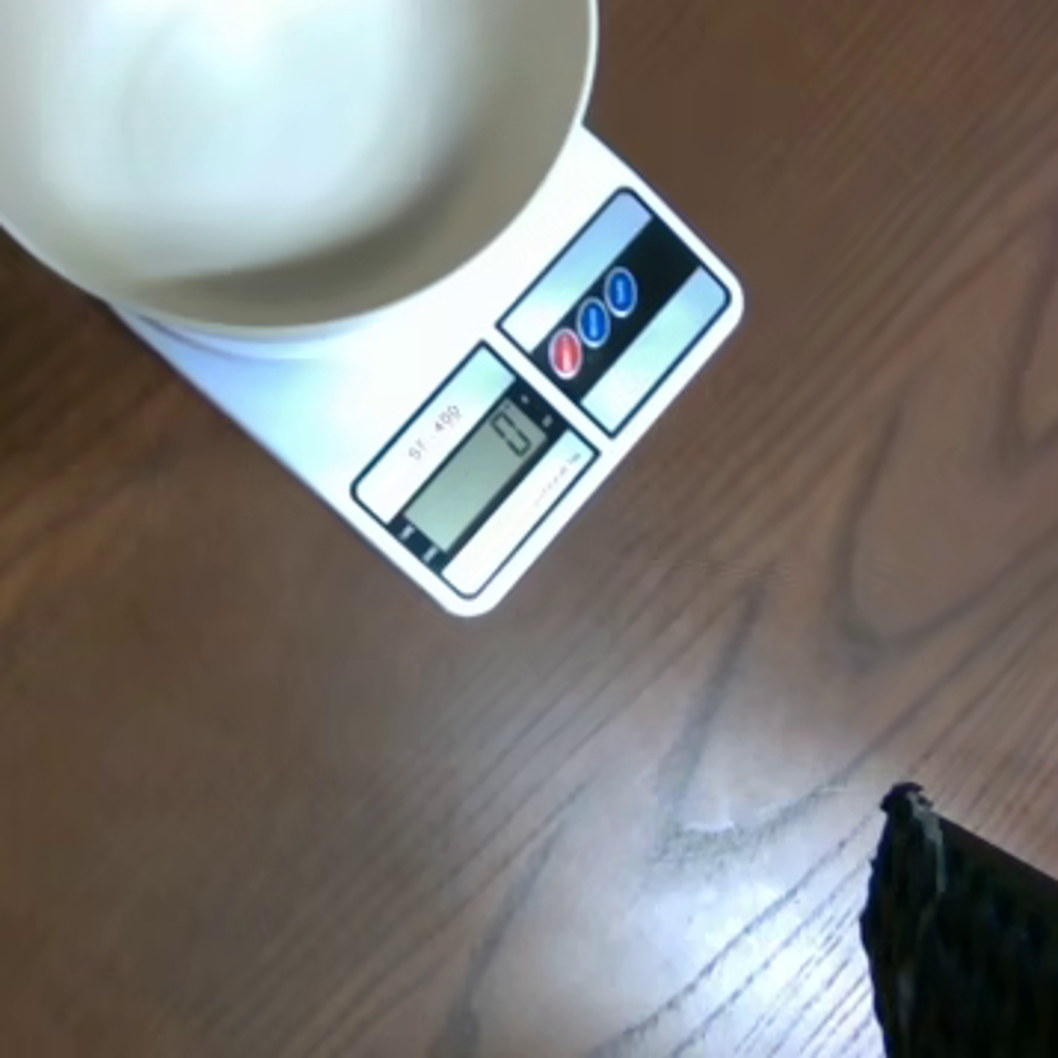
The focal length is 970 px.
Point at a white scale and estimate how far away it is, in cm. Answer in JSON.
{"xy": [457, 416], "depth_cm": 31.6}
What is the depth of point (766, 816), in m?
0.34
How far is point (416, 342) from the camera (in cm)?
31.4
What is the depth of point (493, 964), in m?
0.32
